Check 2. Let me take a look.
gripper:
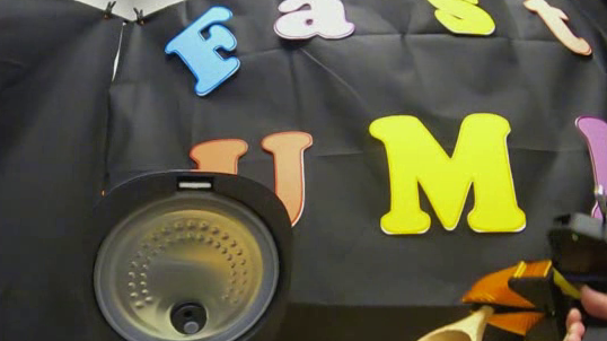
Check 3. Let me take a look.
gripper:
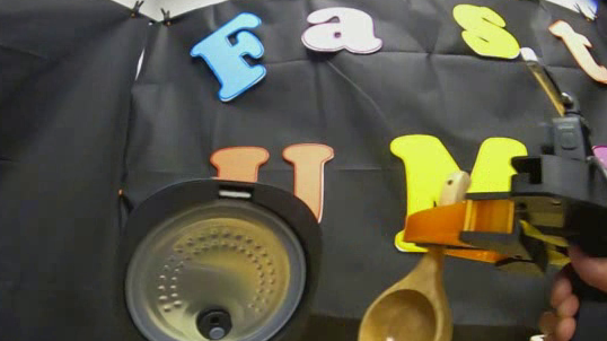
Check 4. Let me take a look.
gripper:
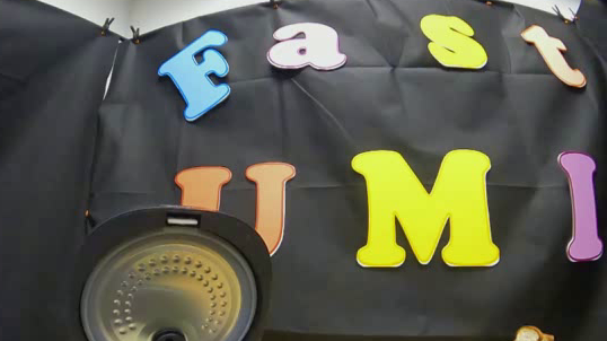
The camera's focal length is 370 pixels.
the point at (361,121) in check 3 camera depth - 33.5 inches
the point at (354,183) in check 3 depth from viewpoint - 31.7 inches
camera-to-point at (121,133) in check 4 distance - 38.2 inches
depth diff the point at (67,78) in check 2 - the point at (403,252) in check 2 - 6.6 inches
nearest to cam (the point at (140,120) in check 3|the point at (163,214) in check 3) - The point at (163,214) in check 3
